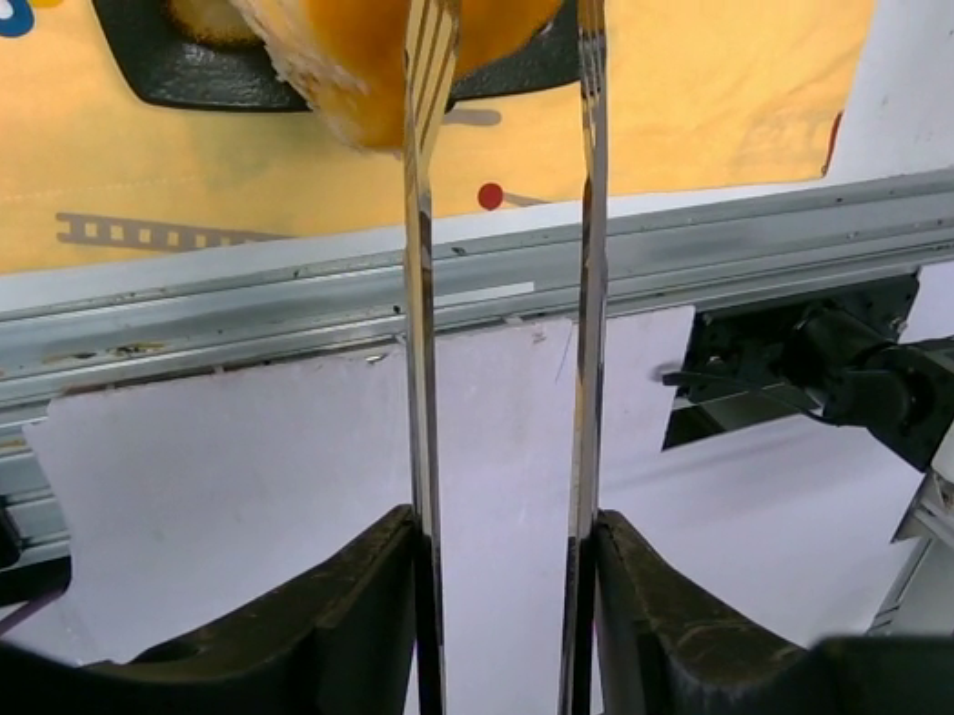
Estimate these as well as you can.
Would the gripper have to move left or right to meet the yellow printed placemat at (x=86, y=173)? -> Left.
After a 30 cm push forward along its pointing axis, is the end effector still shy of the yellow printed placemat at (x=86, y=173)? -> Nope.
